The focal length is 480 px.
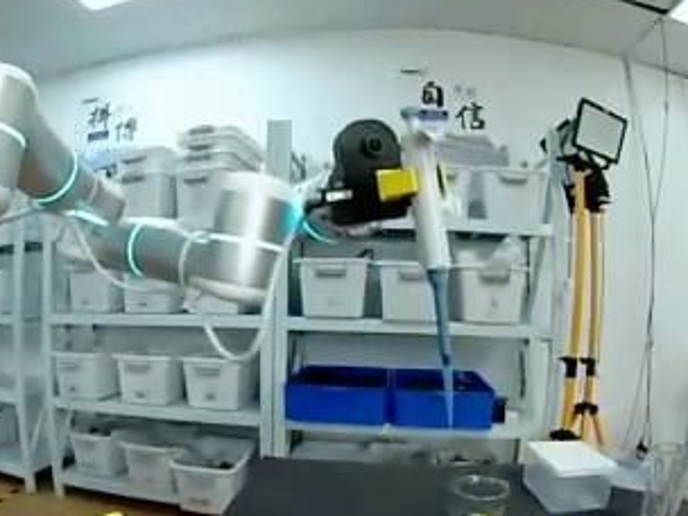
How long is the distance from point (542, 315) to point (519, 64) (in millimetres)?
1455

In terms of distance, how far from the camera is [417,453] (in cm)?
216.4

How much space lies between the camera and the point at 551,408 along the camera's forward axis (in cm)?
179.1

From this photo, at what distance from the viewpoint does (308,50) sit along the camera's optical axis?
2622 millimetres

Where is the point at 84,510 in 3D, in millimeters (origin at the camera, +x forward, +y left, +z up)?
(1810, 1250, -1169)

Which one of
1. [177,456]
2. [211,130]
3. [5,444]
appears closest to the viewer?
[177,456]

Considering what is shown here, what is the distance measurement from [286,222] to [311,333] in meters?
1.865

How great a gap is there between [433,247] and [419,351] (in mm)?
2079

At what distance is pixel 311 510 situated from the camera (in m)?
0.557

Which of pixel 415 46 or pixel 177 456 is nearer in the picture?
pixel 177 456

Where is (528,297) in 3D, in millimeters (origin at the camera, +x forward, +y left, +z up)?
(2241, -913, -165)

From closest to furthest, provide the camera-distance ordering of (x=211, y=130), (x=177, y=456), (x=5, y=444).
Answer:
(x=177, y=456) < (x=211, y=130) < (x=5, y=444)

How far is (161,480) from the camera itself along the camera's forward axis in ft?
6.176

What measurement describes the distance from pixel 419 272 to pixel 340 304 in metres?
0.338

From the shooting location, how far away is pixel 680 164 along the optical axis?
2.420m

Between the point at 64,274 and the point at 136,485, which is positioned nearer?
the point at 136,485

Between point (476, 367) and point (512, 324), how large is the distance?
2.005 feet

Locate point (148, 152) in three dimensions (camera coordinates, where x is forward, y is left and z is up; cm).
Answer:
(206.5, 88.8, 52.1)

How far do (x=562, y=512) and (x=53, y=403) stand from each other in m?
2.307

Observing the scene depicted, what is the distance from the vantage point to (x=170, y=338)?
2.424 meters

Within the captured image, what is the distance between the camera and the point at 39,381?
2.330 metres

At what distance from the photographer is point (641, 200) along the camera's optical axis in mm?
2399

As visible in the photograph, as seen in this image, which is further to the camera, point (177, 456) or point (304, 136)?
point (304, 136)
